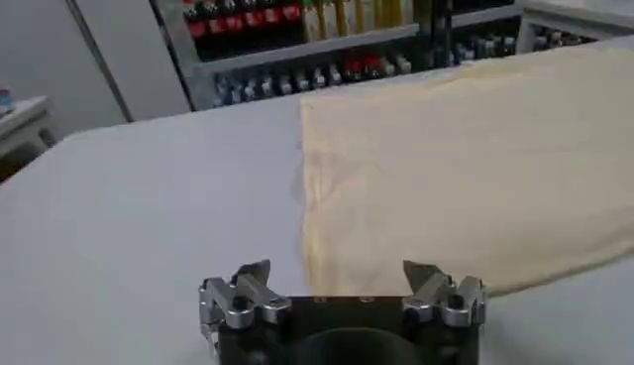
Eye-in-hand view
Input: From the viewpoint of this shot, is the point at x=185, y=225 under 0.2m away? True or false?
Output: False
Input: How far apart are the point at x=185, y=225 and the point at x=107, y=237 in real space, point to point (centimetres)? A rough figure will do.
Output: ~9cm
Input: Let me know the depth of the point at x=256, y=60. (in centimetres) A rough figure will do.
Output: ~125cm
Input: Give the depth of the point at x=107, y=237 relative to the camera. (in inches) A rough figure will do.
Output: ~14in
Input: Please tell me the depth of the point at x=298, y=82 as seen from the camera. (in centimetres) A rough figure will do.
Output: ~138cm
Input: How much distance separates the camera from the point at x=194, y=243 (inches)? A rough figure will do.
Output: ~12in
